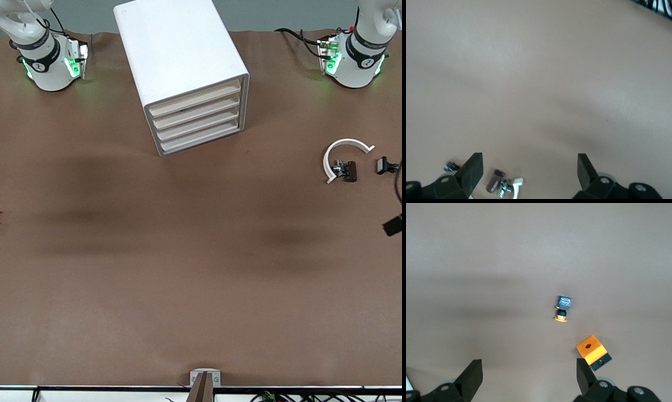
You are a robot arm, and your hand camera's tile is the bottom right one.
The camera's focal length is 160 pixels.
<question>depth check: the point at <631, 396> vs the orange block at <594, 351>, which is farther</question>
<answer>Farther: the orange block at <594, 351></answer>
<question>depth check: the point at <550, 357> vs the point at <472, 285>, which is farther</question>
<answer>Farther: the point at <550, 357></answer>
<question>What is the distance between the camera and the point at <447, 337>? (in cm) Roughly is fine.</question>
<answer>Approximately 52 cm.</answer>
<question>Check whether the distance from the camera to the point at <431, 350> is below 100 cm.</question>
<answer>Yes.</answer>
